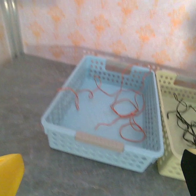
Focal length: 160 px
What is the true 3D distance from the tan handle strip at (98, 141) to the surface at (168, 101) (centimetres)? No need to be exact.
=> 33 cm.
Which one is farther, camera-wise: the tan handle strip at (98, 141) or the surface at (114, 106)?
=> The surface at (114, 106).
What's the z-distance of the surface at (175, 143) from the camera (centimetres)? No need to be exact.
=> 37 cm.
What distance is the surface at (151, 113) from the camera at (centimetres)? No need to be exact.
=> 36 cm.
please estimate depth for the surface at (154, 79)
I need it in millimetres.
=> 430 mm.
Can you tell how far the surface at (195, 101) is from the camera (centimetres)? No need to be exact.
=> 50 cm.
